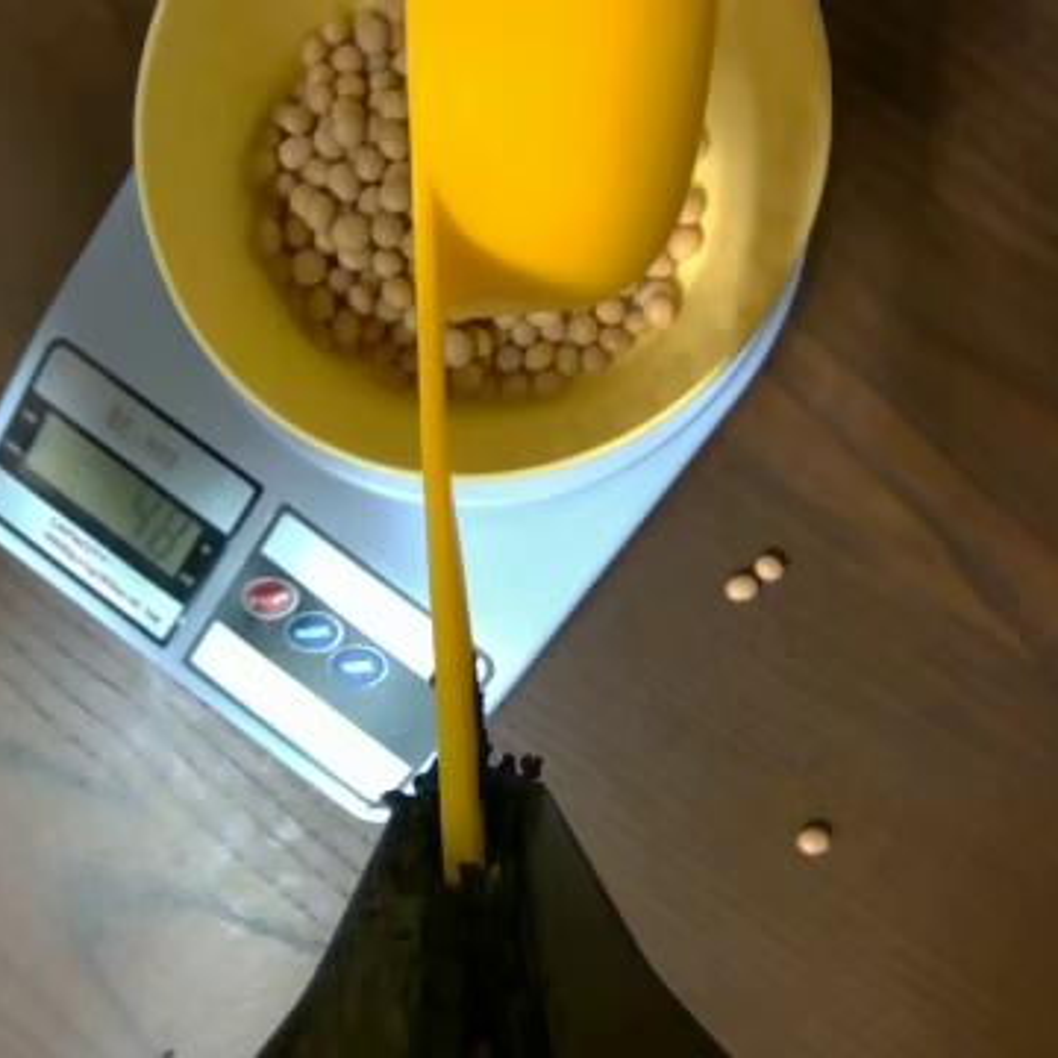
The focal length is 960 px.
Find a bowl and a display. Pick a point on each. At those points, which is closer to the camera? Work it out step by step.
Bowl: at (224, 292), depth ~ 18.3 cm
Display: at (66, 459), depth ~ 25.1 cm
Depths: 18.3 < 25.1
Answer: bowl
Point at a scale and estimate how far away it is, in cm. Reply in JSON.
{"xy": [230, 542], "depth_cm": 24.6}
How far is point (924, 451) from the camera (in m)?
0.23
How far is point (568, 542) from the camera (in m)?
0.23
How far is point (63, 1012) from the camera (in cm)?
29.6
